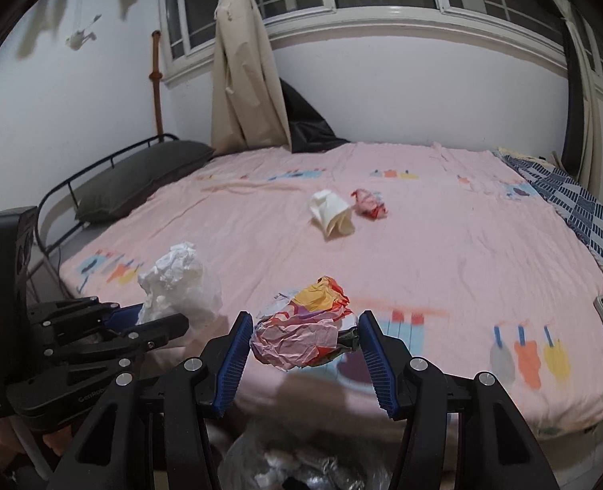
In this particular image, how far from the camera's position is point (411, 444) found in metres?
0.039

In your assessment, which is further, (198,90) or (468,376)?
(198,90)

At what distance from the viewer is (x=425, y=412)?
0.157ft

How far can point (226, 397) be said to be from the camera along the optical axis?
6.8cm

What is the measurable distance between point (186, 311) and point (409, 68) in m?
1.036

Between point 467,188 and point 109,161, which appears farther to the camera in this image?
point 109,161

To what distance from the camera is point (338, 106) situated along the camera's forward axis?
0.897 metres

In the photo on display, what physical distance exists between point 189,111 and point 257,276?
1.254 meters

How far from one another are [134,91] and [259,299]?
133.7 centimetres

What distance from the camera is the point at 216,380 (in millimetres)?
68

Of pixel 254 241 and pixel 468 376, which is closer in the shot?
pixel 468 376

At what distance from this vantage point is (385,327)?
0.213m

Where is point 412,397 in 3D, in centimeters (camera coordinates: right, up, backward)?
(3.4, -4.5, -5.8)

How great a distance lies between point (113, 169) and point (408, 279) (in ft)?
3.183

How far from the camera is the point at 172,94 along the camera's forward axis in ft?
3.502

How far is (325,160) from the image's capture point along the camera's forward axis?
0.720 metres

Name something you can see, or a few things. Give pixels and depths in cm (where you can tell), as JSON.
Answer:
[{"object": "clear trash bag", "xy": [299, 474]}, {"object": "colourful crumpled wrapper", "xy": [307, 330], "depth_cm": 10.9}]

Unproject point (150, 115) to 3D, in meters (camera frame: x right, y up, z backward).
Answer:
(-0.808, 0.711, -1.010)
